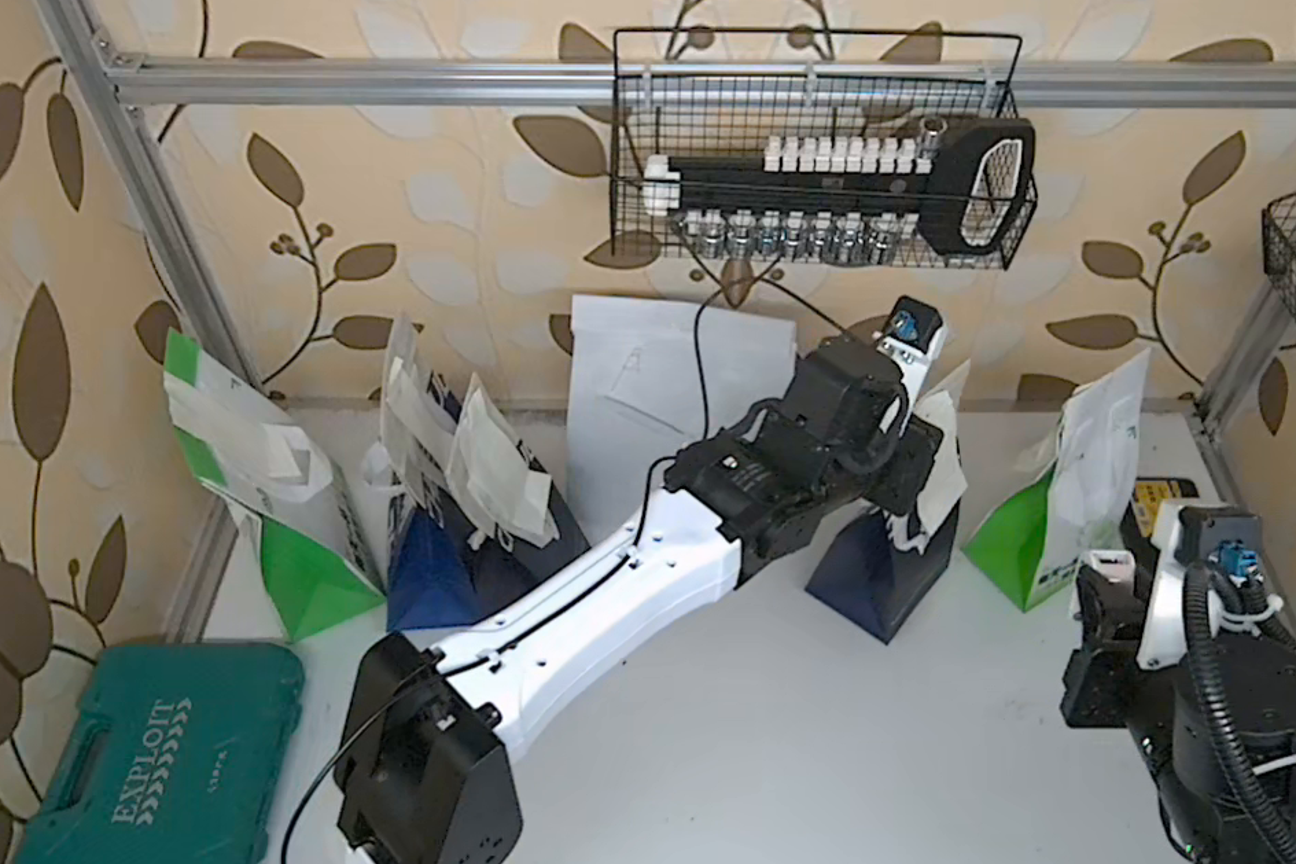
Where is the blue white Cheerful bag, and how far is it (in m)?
(419, 404), 0.947 m
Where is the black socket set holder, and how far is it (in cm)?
(957, 183), 84.8 cm
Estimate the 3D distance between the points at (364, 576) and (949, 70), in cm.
73.4
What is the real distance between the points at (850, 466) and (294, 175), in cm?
70.1
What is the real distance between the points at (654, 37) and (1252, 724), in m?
0.763
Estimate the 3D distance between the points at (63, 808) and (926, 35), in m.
1.030
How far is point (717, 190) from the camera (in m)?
0.864
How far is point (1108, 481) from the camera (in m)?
0.964
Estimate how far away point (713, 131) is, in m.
0.966
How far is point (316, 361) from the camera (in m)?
1.220
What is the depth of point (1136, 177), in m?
1.023
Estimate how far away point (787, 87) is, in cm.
92.1
